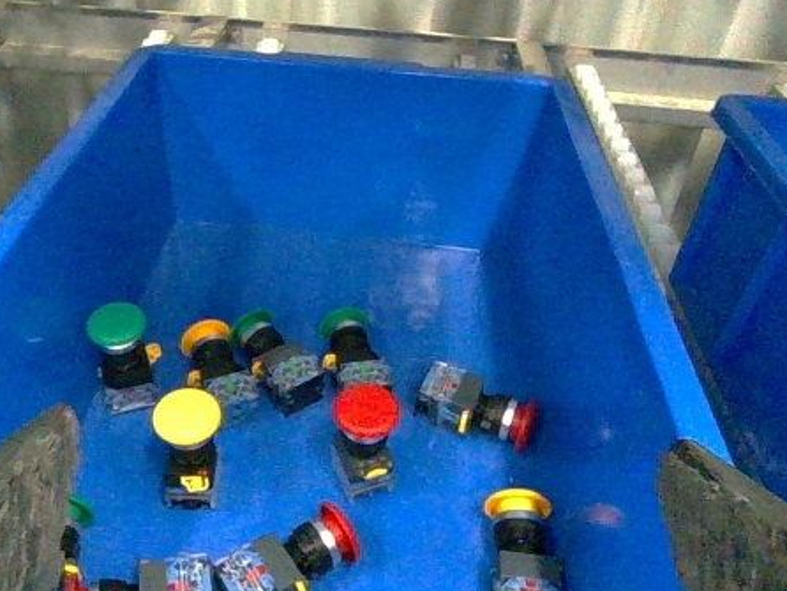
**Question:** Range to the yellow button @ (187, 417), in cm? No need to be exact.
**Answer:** 42 centimetres

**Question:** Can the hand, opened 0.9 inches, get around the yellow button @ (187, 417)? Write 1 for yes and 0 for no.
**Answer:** 0

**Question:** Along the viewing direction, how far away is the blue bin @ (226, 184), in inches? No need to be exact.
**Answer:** 27 inches

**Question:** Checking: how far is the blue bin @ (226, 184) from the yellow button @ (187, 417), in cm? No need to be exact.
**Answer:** 31 centimetres

